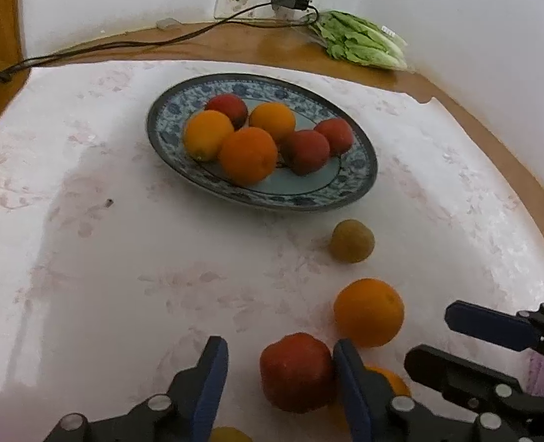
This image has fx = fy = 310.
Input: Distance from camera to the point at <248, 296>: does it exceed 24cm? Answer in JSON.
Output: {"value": false}
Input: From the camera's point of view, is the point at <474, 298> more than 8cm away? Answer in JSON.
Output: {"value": true}
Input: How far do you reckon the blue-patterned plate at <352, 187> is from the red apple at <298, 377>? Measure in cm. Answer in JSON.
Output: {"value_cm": 14.4}
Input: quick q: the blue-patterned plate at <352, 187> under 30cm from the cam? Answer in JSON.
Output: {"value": true}
